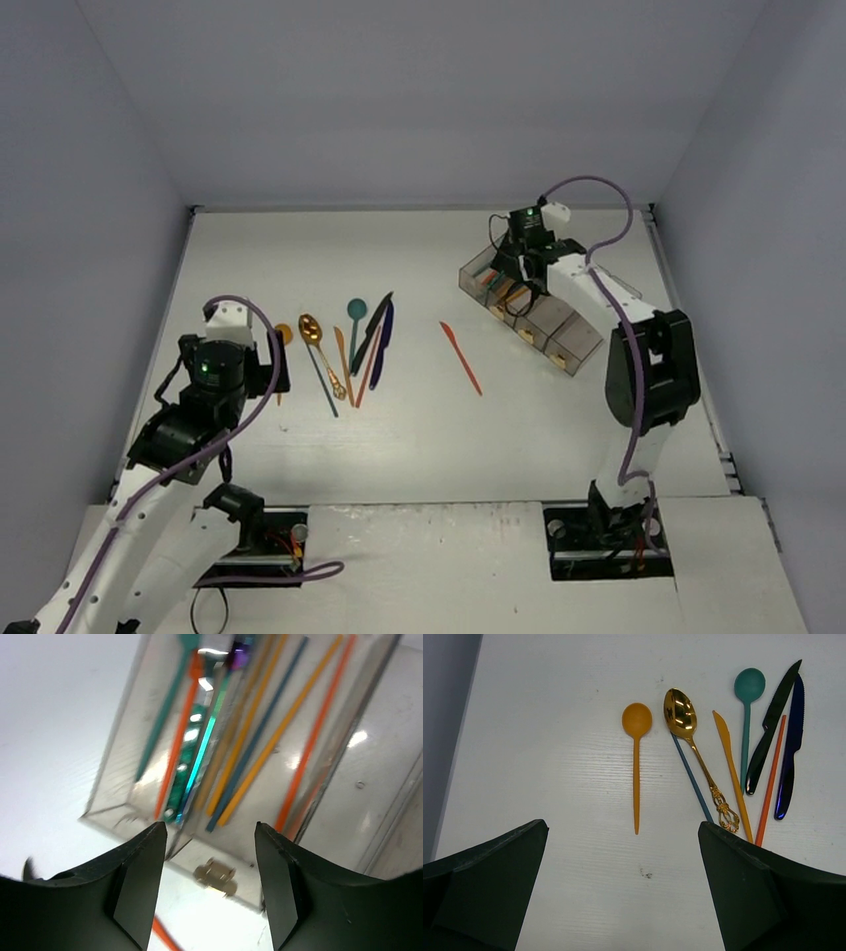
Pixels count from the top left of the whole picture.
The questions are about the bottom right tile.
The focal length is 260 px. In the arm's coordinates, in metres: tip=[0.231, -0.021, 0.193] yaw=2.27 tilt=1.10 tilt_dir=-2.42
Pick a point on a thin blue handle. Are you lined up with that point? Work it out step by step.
Thin blue handle: pixel (690, 776)
Going straight down, the gripper lands at: (633, 841)
Offset right in the image ≈ 0.075 m
Offset up in the image ≈ 0.085 m
Image right, in the arm's axes = (cos(yaw), sin(yaw)) = (cos(2.27), sin(2.27)) = (-0.644, 0.765)
Image up, in the arm's axes = (-sin(yaw), cos(yaw)) = (-0.765, -0.644)
Move = offset right × image right + offset up × image up = 0.075 × (-0.644, 0.765) + 0.085 × (-0.765, -0.644) = (-0.113, 0.003) m
Goal = tip + move = (0.231, -0.021) + (-0.113, 0.003) = (0.118, -0.018) m
Length of the move = √((-0.113)² + 0.003²) = 0.113 m
Lined up (within 0.02 m)? 0.113 ≥ 0.02, so no
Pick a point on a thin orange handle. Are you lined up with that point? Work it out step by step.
Thin orange handle: pixel (771, 776)
Going straight down, the gripper lands at: (633, 841)
Offset right in the image ≈ 0.179 m
Offset up in the image ≈ 0.083 m
Image right, in the arm's axes = (cos(yaw), sin(yaw)) = (cos(2.27), sin(2.27)) = (-0.644, 0.765)
Image up, in the arm's axes = (-sin(yaw), cos(yaw)) = (-0.765, -0.644)
Move = offset right × image right + offset up × image up = 0.179 × (-0.644, 0.765) + 0.083 × (-0.765, -0.644) = (-0.179, 0.083) m
Goal = tip + move = (0.231, -0.021) + (-0.179, 0.083) = (0.052, 0.062) m
Length of the move = √((-0.179)² + 0.083²) = 0.197 m
Lined up (within 0.02 m)? 0.197 ≥ 0.02, so no
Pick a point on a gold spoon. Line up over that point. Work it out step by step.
Gold spoon: pixel (681, 711)
Going straight down, the gripper lands at: (633, 841)
Offset right in the image ≈ 0.062 m
Offset up in the image ≈ 0.166 m
Image right, in the arm's axes = (cos(yaw), sin(yaw)) = (cos(2.27), sin(2.27)) = (-0.644, 0.765)
Image up, in the arm's axes = (-sin(yaw), cos(yaw)) = (-0.765, -0.644)
Move = offset right × image right + offset up × image up = 0.062 × (-0.644, 0.765) + 0.166 × (-0.765, -0.644) = (-0.167, -0.059) m
Goal = tip + move = (0.231, -0.021) + (-0.167, -0.059) = (0.064, -0.080) m
Length of the move = √((-0.167)² + (-0.059)²) = 0.177 m
Lined up before the move (within 0.02 m)? 0.177 ≥ 0.02, so no
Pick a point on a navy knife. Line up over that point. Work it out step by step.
Navy knife: pixel (793, 740)
Going straight down, the gripper lands at: (633, 841)
Offset right in the image ≈ 0.214 m
Offset up in the image ≈ 0.133 m
Image right, in the arm's axes = (cos(yaw), sin(yaw)) = (cos(2.27), sin(2.27)) = (-0.644, 0.765)
Image up, in the arm's axes = (-sin(yaw), cos(yaw)) = (-0.765, -0.644)
Move = offset right × image right + offset up × image up = 0.214 × (-0.644, 0.765) + 0.133 × (-0.765, -0.644) = (-0.240, 0.078) m
Goal = tip + move = (0.231, -0.021) + (-0.240, 0.078) = (-0.009, 0.057) m
Length of the move = √((-0.240)² + 0.078²) = 0.252 m
Lined up before the move (within 0.02 m)? 0.252 ≥ 0.02, so no
